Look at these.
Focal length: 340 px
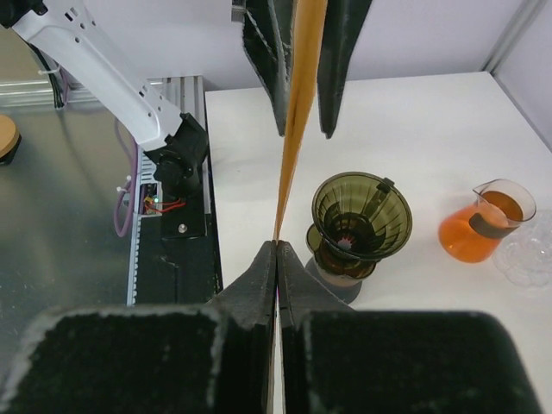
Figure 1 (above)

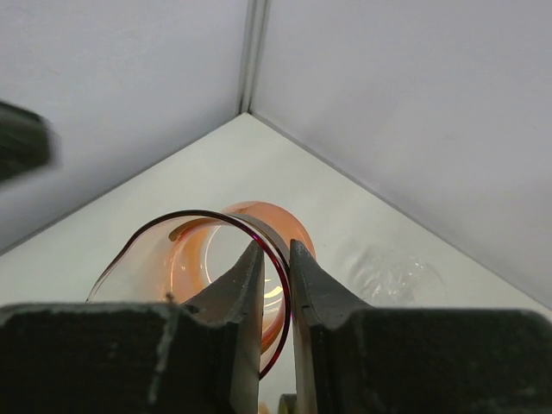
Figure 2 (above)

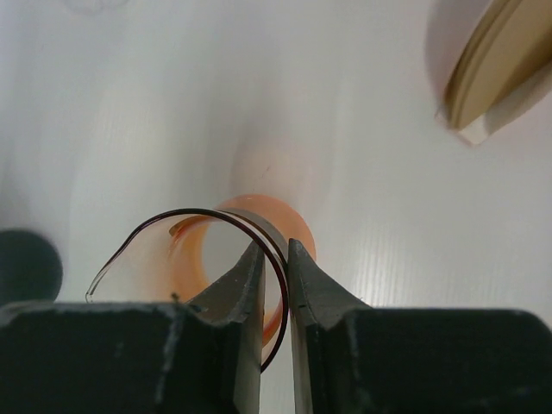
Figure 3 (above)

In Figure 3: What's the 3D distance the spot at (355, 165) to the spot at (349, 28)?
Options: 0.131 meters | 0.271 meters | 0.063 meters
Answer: 0.131 meters
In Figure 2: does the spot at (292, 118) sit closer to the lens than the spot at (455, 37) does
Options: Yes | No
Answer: No
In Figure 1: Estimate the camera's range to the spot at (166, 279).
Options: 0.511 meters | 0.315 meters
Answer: 0.511 meters
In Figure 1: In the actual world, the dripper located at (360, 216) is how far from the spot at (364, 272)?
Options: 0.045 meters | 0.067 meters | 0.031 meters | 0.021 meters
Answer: 0.067 meters
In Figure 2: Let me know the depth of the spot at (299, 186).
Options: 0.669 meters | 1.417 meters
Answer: 0.669 meters
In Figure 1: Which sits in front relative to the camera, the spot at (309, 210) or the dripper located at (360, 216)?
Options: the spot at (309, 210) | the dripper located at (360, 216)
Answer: the dripper located at (360, 216)
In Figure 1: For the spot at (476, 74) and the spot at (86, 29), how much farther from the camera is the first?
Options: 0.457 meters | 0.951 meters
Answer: 0.457 meters
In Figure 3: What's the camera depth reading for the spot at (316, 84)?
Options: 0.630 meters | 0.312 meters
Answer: 0.312 meters
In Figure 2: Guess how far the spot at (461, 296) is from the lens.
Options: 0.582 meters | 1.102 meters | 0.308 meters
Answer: 0.582 meters
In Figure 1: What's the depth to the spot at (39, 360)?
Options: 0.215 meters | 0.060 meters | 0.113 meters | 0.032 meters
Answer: 0.032 meters
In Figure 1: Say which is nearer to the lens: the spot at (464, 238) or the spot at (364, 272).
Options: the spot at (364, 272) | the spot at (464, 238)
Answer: the spot at (364, 272)
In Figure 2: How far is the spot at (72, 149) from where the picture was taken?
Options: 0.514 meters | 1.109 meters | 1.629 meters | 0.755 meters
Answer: 0.514 meters
